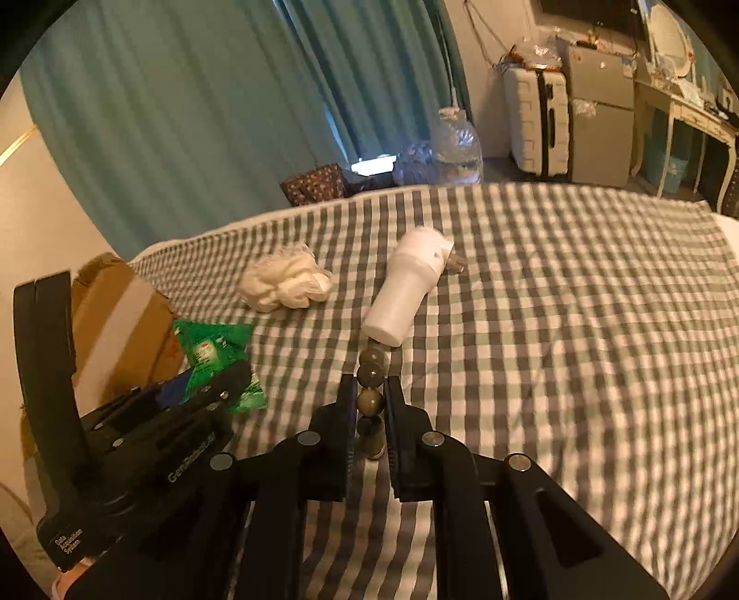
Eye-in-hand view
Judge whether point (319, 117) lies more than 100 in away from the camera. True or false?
false

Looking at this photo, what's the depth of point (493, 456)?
5.5 in

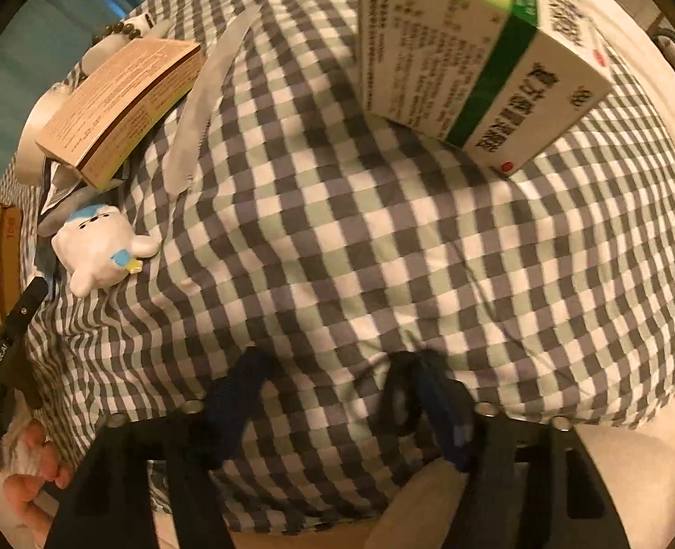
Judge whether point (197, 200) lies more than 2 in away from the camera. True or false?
true

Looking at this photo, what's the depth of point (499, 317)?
3.2 in

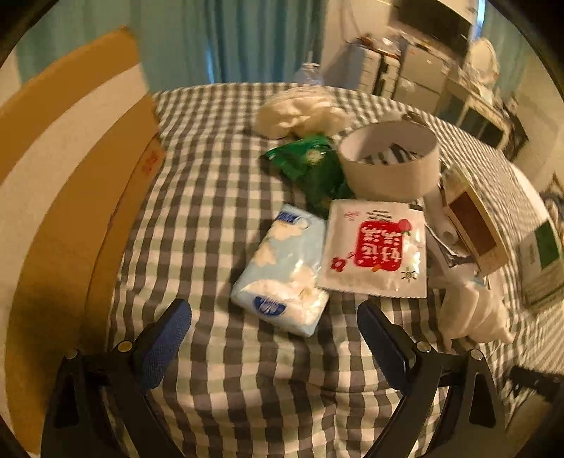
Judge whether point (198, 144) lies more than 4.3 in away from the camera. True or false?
true

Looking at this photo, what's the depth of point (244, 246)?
5.6 in

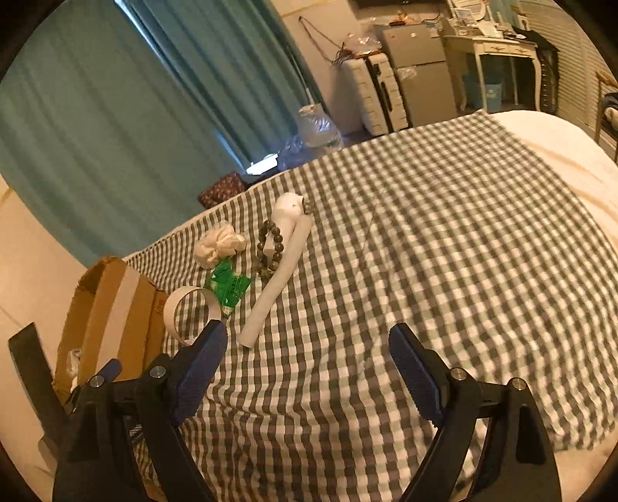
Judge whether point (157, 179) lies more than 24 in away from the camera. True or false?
true

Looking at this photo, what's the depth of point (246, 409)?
8.2 in

